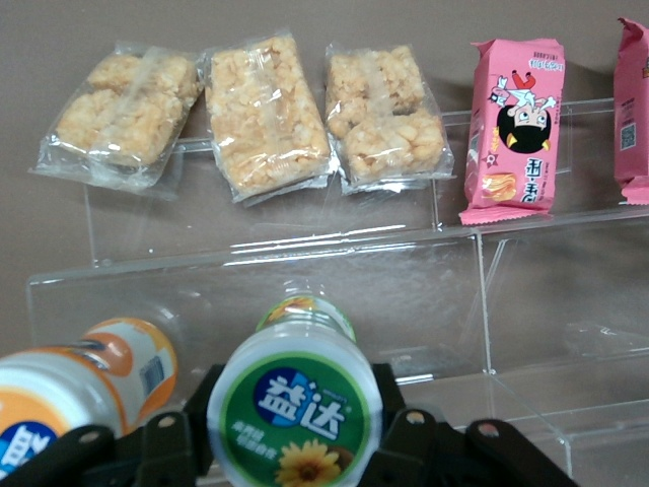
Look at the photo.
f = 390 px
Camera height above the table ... 0.289 meters
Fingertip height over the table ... 0.133 meters
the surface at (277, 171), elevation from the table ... 0.053 meters
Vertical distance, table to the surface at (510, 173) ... 0.065 meters
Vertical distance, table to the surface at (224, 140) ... 0.037 meters
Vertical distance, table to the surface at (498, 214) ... 0.056 meters
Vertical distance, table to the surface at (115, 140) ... 0.056 meters
